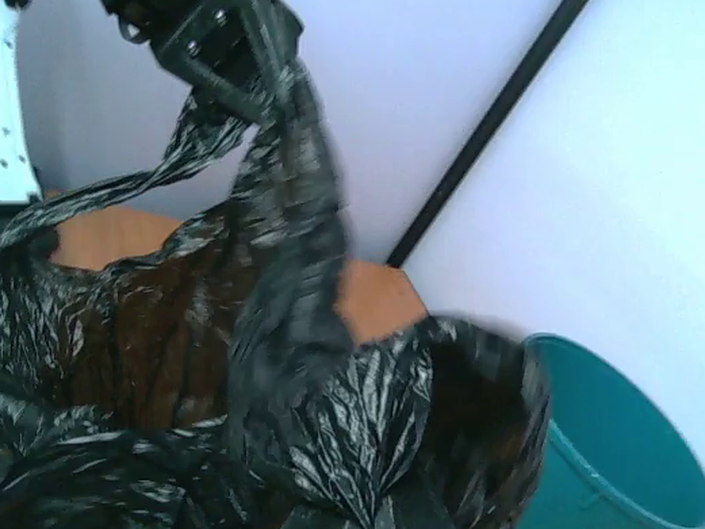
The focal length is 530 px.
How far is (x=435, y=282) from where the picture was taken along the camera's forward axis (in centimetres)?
112.9

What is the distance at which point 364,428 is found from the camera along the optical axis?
74mm

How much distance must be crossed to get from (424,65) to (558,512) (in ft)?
2.445

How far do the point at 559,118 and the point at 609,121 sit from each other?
3.93 inches

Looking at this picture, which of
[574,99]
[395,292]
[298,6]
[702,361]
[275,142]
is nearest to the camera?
[275,142]

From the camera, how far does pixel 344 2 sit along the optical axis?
2.687 feet

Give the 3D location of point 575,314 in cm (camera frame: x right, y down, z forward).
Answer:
(36.6, 8.2, 85.1)

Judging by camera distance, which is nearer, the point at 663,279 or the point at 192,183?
the point at 663,279

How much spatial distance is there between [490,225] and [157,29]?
84.0 centimetres

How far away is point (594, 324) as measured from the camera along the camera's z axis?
822 millimetres

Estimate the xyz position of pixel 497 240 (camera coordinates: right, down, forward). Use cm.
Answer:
(27.8, -4.6, 100.6)

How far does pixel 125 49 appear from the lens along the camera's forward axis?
76.0 cm

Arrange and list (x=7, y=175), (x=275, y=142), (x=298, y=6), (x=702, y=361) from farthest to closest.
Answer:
(x=298, y=6)
(x=702, y=361)
(x=7, y=175)
(x=275, y=142)

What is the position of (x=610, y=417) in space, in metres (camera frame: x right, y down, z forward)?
(0.326, 0.193, 0.649)

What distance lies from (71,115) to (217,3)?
650mm

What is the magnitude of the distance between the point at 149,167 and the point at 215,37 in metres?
0.678

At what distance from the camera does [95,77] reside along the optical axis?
30.41 inches

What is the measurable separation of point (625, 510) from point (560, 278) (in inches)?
19.42

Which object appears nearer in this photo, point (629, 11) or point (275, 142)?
point (275, 142)

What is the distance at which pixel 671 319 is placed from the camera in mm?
727

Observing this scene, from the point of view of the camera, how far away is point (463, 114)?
1.040 m

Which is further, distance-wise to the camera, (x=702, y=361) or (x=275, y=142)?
(x=702, y=361)

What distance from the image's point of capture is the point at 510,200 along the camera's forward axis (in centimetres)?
99.5
